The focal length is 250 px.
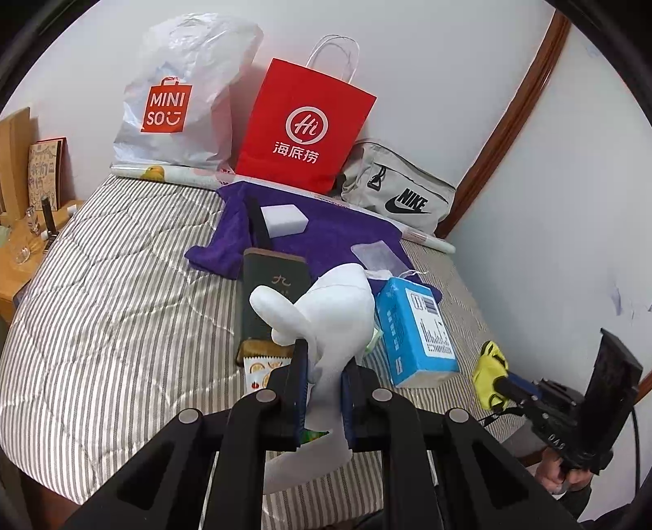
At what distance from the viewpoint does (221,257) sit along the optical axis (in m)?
0.293

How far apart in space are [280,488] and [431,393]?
1.019 ft

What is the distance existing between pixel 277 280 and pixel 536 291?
0.716 m

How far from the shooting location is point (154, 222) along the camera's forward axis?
0.322 metres

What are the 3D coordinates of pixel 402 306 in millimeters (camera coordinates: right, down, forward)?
(106, 56, 334)

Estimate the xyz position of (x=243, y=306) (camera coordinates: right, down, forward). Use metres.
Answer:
(-0.079, 0.038, 0.227)

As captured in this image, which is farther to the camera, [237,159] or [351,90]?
[237,159]

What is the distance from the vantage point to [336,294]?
0.386 feet

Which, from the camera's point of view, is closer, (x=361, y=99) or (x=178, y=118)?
(x=178, y=118)

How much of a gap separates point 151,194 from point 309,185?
1.120ft

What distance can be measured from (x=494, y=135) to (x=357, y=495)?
3.266 feet

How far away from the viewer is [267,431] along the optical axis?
2.30 inches

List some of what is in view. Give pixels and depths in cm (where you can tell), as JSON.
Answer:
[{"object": "wooden side table", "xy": [11, 277]}, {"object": "dark green book", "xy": [263, 273], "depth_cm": 26.2}, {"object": "white soft plush toy", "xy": [326, 318], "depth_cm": 11.0}]

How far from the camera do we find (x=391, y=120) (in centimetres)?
59.2

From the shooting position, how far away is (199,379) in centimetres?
20.7

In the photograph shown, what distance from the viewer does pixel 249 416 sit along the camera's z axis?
0.197 feet

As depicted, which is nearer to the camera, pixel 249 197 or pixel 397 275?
pixel 249 197

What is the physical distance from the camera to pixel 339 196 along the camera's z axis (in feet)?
2.119
